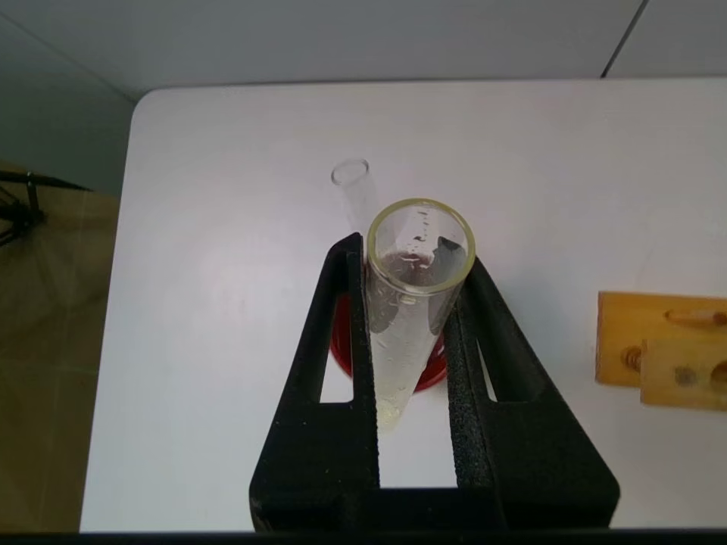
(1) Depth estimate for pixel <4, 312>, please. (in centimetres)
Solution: Somewhere near 137.8cm.
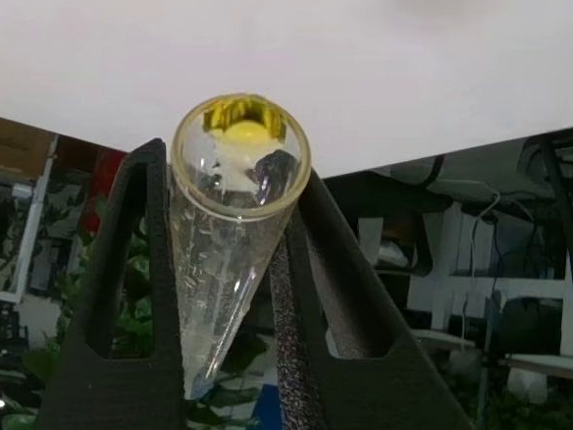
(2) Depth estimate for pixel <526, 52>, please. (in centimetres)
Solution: Somewhere near 24.5cm.
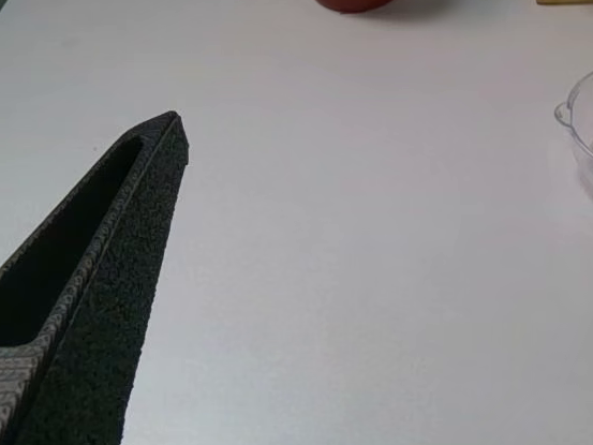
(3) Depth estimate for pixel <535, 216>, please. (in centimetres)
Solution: Somewhere near 34.5cm.
